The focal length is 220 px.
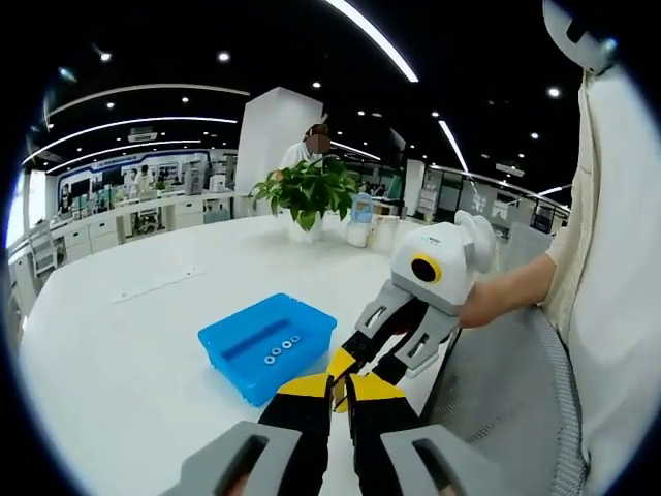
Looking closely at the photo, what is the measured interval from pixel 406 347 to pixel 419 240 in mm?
89

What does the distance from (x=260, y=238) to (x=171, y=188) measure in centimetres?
477.7

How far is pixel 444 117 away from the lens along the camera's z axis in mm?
2657

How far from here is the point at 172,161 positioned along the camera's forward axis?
3.694 meters

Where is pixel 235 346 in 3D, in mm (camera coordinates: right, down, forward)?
(-160, 118, 283)

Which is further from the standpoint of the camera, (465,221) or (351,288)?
(351,288)

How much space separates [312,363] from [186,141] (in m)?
6.157

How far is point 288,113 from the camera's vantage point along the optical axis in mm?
2425

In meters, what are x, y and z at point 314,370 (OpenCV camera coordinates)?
(-0.040, 0.143, 0.279)

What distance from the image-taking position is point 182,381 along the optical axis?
0.203m

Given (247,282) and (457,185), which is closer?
(247,282)

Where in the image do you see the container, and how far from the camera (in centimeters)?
(232,352), 27.2 centimeters

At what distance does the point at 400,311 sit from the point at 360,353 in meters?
0.055

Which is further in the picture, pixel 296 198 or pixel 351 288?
pixel 296 198

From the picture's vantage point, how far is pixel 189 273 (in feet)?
1.557

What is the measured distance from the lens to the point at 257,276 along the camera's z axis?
1.704ft

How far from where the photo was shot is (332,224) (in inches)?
46.68

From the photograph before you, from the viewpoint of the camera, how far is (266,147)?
245.3 centimetres
